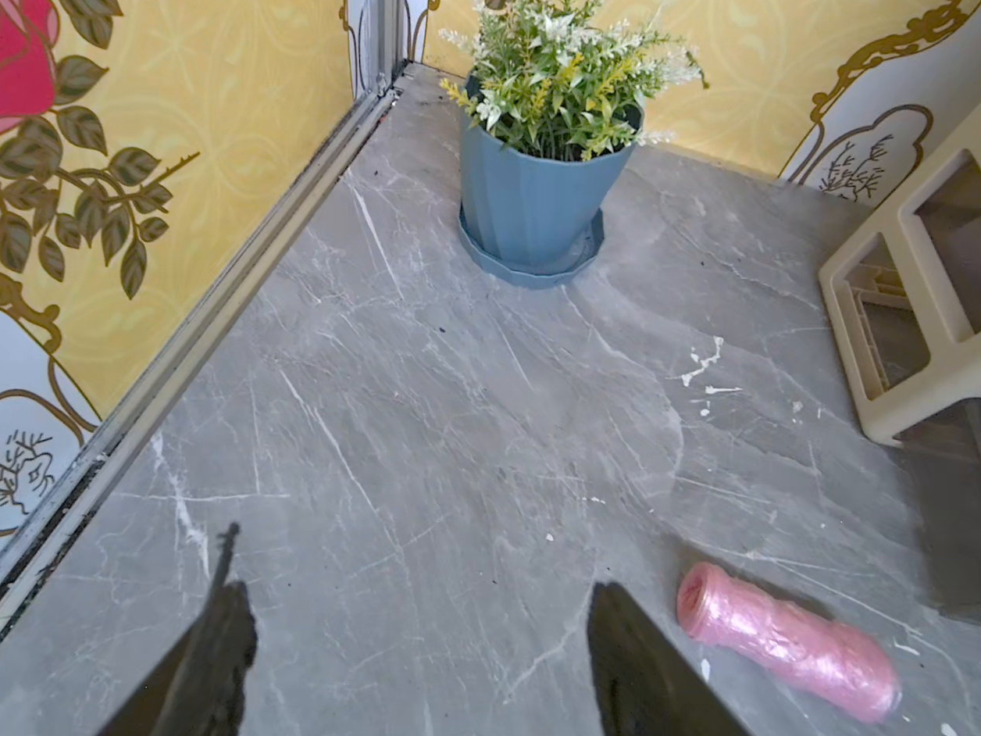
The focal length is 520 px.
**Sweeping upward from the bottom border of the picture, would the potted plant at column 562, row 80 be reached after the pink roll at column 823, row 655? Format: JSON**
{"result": "yes"}

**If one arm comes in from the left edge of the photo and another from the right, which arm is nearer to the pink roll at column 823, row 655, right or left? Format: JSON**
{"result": "right"}

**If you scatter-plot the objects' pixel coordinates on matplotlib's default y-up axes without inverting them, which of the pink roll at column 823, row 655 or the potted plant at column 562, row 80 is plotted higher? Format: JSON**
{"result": "the pink roll"}

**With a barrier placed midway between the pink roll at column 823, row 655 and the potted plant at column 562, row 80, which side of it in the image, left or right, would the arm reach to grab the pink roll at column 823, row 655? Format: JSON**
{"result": "right"}

